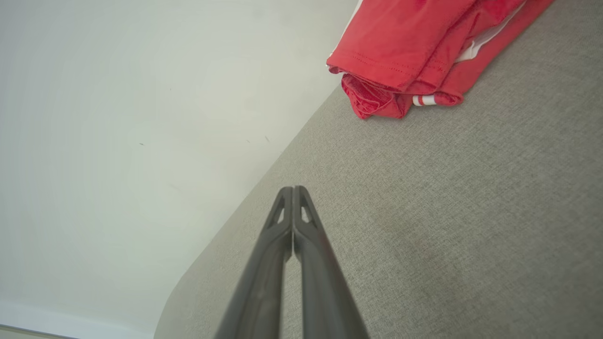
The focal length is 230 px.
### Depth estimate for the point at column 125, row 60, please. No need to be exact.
It's 0.47m away.

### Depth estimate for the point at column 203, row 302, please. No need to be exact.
It's 0.42m away.

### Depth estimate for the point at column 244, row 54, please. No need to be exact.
It's 0.49m away.

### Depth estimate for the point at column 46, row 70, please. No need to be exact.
It's 0.45m away.

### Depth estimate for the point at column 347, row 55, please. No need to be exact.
It's 0.25m away.

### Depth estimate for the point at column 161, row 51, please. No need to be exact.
It's 0.47m away.

